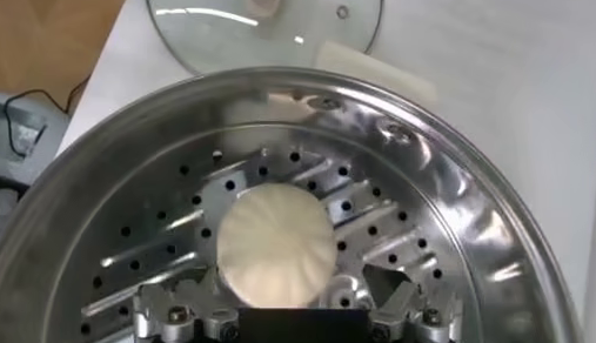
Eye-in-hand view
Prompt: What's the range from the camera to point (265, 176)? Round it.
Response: about 27 cm

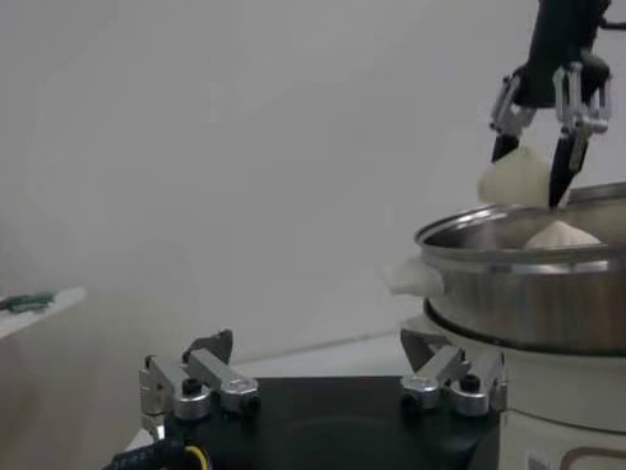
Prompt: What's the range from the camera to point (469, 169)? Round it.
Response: about 73 cm

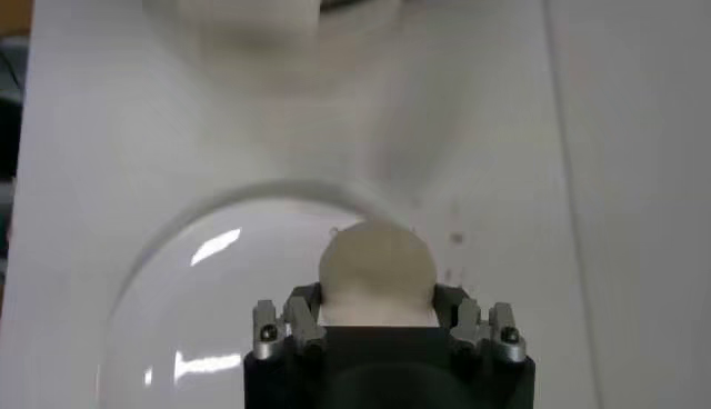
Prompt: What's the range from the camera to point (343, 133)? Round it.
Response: about 40 cm

